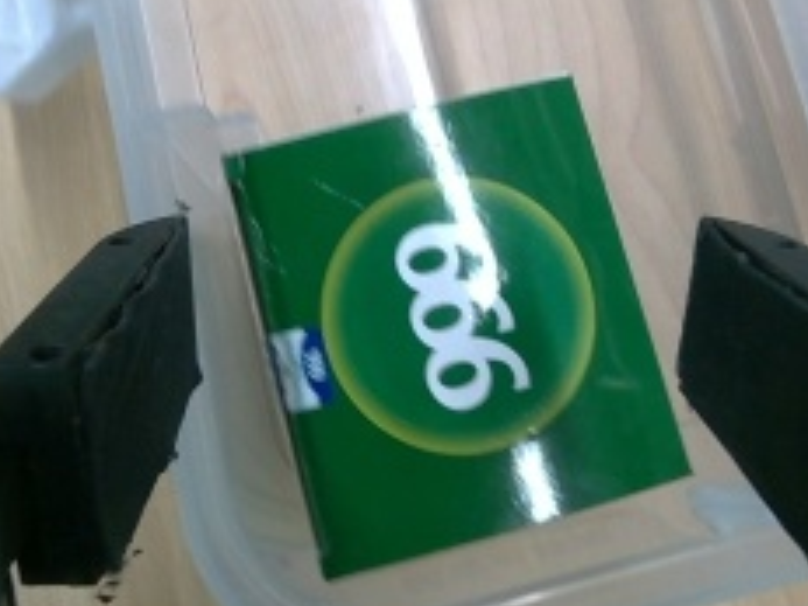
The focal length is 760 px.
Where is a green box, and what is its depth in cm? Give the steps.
Pixel: (473, 397)
Opposite edges: (405, 116), (508, 527)
Size in pixels = √((508 - 405)² + (527 - 116)²) = 424 px
True size ≈ 8.3 cm
Depth = focal length · true size / size in pixels = 760 · 8.3 / 424 = 14.9 cm
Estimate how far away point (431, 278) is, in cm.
15.1
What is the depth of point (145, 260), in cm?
8.5
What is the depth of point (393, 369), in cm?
14.8
